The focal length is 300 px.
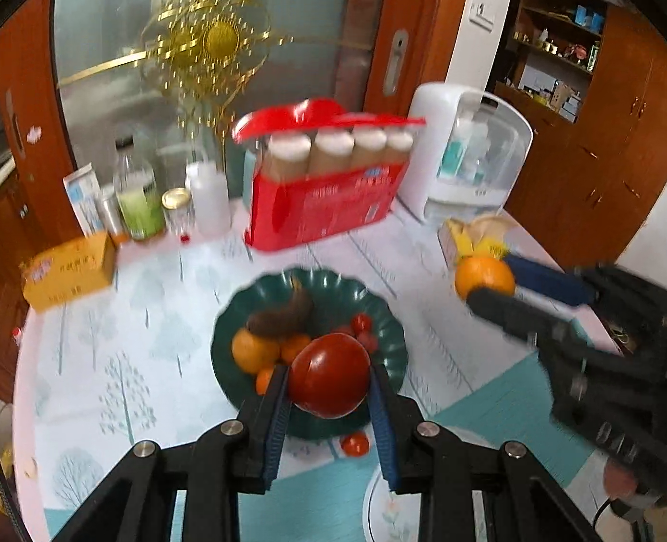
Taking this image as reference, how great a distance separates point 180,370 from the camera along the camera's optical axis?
0.312 m

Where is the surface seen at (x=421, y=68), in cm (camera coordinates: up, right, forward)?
(44.3, 19.1, 51.0)

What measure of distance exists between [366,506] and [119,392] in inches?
12.62

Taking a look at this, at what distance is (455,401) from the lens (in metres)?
0.335

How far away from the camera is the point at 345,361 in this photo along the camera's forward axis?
0.113 meters

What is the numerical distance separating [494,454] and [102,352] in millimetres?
436

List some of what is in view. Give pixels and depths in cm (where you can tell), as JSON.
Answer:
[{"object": "green plate", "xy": [389, 358]}, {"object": "big red tomato", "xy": [329, 374], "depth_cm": 10.9}, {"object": "yellow box", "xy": [69, 267]}, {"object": "white case", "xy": [471, 152], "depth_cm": 55.4}, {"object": "dark brown fruit", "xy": [281, 316], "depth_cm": 30.6}]

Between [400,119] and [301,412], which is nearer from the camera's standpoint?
[301,412]

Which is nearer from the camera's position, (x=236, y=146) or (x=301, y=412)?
(x=301, y=412)

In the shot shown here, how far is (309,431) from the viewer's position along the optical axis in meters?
0.273

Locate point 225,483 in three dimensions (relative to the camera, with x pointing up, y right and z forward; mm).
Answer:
(-52, -26, 55)

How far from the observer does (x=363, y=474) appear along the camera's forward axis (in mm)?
262

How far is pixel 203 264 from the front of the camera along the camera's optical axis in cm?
43.6

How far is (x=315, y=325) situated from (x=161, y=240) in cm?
31.9

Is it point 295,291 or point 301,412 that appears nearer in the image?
point 301,412

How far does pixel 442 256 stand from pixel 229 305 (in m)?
0.387

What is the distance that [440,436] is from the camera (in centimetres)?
7.5

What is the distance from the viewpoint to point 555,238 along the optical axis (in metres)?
1.641
